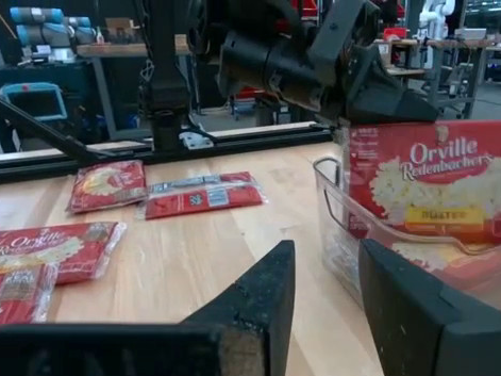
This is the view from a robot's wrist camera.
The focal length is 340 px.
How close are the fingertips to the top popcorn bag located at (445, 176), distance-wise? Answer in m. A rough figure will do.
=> I estimate 0.21 m.
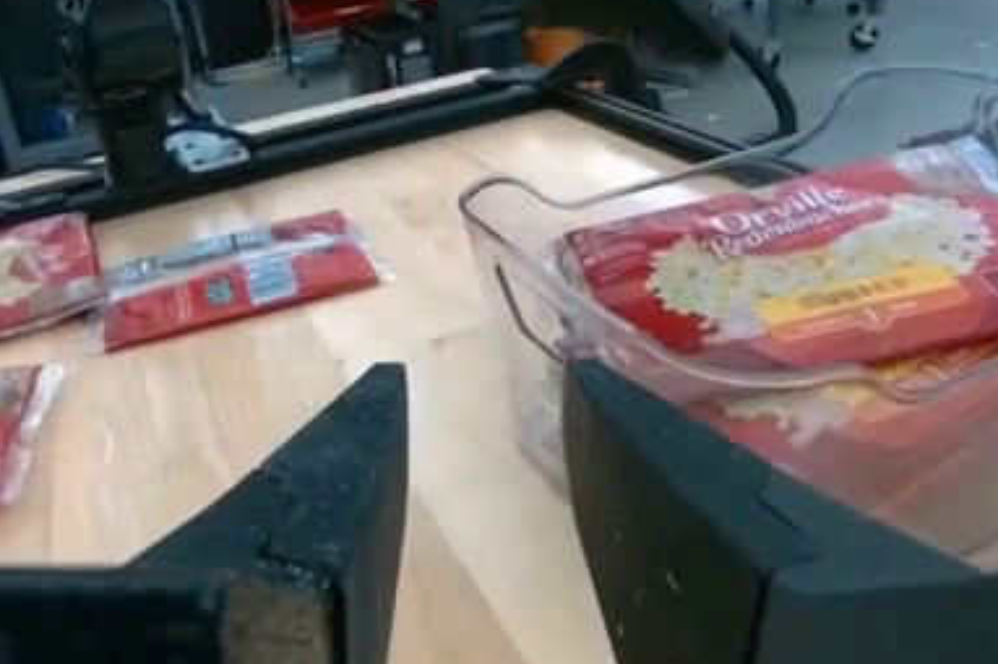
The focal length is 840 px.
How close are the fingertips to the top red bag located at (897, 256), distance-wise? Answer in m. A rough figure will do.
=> I estimate 0.24 m.
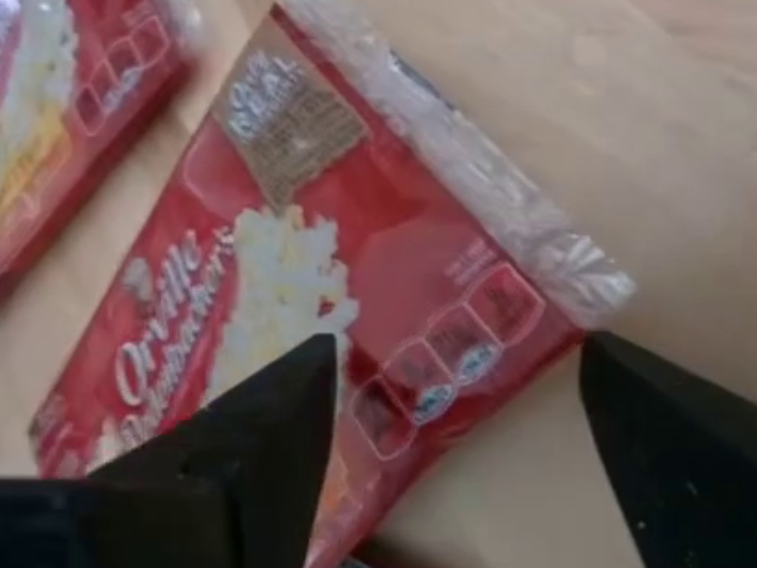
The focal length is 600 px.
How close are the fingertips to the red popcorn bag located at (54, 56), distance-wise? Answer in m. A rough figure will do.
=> I estimate 0.15 m.
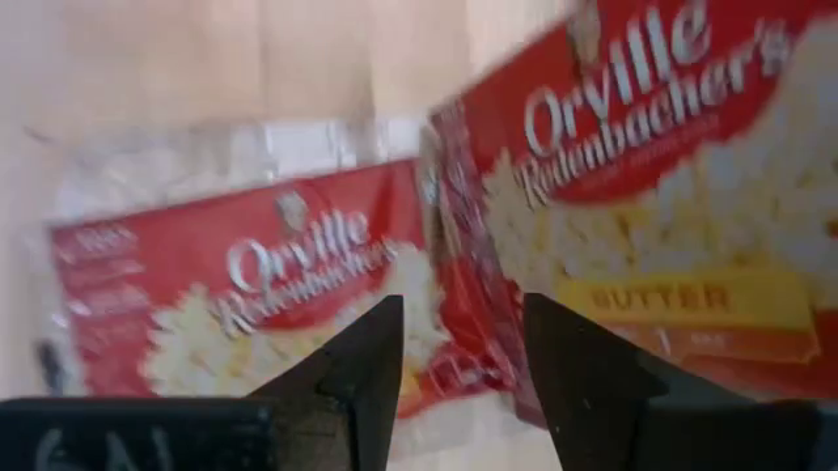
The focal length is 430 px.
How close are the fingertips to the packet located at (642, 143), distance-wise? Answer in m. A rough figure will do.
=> I estimate 0.06 m.
